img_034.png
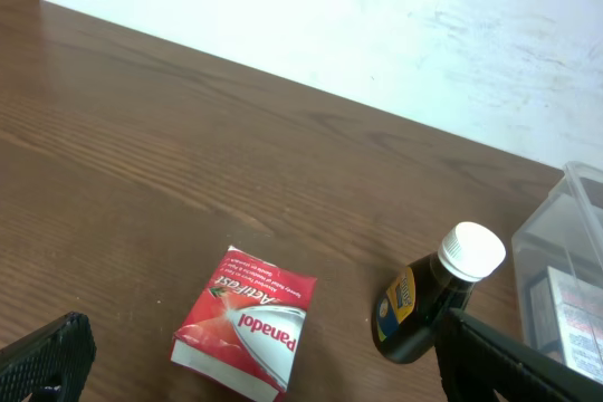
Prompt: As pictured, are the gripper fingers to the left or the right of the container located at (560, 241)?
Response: Left.

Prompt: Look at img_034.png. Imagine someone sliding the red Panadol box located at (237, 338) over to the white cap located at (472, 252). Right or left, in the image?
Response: Right.

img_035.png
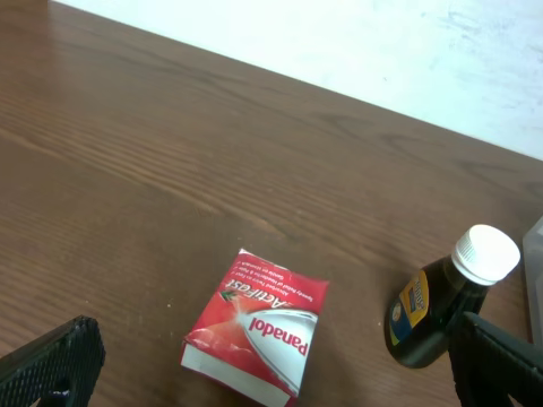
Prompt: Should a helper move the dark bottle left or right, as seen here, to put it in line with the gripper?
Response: Left.

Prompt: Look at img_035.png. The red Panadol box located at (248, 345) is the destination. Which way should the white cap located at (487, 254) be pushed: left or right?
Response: Left.

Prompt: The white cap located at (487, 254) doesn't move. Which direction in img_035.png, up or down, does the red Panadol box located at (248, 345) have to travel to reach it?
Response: Up.

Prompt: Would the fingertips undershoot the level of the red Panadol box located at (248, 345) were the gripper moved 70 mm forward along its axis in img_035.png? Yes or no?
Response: Yes.

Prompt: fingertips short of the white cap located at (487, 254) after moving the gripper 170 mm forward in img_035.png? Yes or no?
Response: No.

